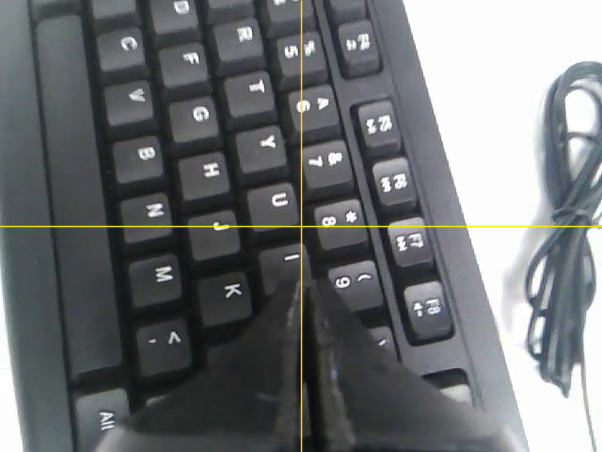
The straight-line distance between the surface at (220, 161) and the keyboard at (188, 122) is 0.016 m.
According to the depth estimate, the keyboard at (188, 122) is 0.146 m from the camera.
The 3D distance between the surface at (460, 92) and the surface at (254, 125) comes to 0.082 m.
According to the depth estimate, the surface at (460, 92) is 0.176 m from the camera.
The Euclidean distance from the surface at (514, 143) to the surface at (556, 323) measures 0.065 m.
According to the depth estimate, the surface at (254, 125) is 0.148 m from the camera.
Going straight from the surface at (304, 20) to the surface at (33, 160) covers 0.098 m.
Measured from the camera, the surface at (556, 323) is 0.145 m away.
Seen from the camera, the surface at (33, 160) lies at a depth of 0.148 m.
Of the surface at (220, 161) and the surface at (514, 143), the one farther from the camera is the surface at (514, 143).
